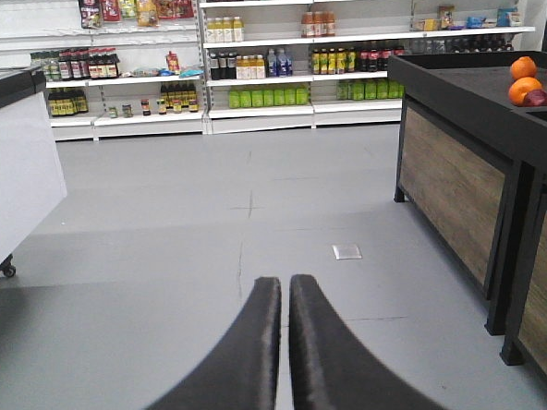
what depth is the spot at [23, 142] at
Measure in centimeters. Digits only.
158
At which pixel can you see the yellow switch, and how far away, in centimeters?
Not in the image
